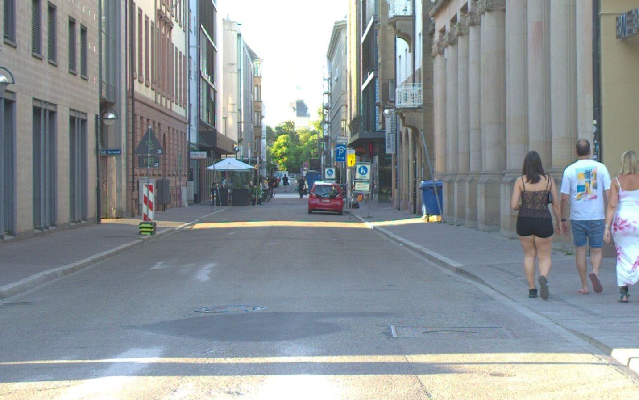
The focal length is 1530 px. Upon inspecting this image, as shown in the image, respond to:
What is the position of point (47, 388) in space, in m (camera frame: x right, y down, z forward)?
(-1.87, 1.29, 10.59)

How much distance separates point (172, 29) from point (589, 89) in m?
45.5

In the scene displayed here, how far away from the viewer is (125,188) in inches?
2215

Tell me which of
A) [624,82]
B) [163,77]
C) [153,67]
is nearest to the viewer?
[624,82]

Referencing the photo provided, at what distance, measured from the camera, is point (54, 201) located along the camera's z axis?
3960 centimetres

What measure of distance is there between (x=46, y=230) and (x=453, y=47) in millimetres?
19306

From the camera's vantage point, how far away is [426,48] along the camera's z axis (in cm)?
6508

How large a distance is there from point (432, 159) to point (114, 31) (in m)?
15.7

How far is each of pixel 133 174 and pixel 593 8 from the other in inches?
1288

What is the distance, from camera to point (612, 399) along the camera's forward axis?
9995 mm

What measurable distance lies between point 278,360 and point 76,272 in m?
13.9

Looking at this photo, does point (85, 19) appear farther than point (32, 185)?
Yes

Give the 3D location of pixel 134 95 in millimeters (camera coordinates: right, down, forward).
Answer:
(-6786, -3803, 56257)

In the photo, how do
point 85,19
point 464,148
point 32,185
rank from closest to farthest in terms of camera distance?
point 32,185
point 85,19
point 464,148

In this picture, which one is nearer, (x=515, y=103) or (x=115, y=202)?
(x=515, y=103)

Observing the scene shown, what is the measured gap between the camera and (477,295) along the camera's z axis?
1846 centimetres

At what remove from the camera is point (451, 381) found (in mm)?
10900

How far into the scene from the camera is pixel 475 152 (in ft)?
149

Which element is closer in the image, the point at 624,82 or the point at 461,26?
the point at 624,82

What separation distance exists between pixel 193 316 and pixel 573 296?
4793 mm

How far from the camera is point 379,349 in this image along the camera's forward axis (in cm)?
1271

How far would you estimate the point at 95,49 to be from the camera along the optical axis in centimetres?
4566

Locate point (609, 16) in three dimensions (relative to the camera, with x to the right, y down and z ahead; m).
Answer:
(4.70, -2.94, 24.69)
